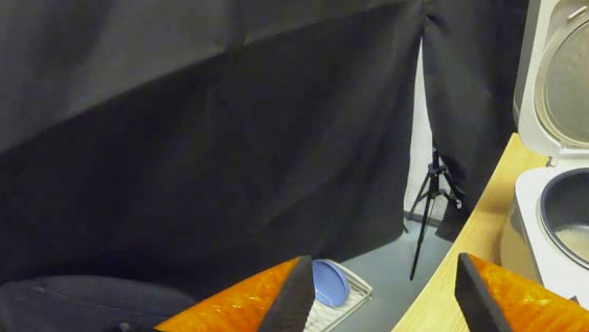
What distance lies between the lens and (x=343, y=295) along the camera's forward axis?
42.03 inches

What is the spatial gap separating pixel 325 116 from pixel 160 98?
385 millimetres

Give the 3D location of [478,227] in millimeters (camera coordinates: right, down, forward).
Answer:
(297, 125, 486)

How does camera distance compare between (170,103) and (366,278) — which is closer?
(170,103)

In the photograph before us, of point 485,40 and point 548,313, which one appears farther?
point 485,40

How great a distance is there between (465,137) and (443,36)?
1.277 feet

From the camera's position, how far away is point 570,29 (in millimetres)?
220

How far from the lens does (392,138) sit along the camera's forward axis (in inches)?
39.51

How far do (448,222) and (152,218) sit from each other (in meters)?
1.180

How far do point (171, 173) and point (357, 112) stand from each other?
488mm

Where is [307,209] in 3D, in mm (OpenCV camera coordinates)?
(27, 118, 791)

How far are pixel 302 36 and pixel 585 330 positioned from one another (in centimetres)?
60.4

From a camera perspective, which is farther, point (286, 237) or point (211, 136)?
point (286, 237)

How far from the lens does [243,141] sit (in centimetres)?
56.4

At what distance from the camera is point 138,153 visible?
432mm

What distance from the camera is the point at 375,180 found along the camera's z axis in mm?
1052

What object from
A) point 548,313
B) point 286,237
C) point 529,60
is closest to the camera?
point 548,313

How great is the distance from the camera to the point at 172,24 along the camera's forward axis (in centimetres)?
38.4

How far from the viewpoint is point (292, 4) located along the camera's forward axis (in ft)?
1.681

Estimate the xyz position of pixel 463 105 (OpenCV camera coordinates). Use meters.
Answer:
(0.519, -0.210, 0.919)

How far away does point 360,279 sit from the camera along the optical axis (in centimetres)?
117.6

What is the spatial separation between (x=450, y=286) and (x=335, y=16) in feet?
1.925

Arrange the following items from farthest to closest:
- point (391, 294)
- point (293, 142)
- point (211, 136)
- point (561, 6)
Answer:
point (391, 294), point (293, 142), point (211, 136), point (561, 6)
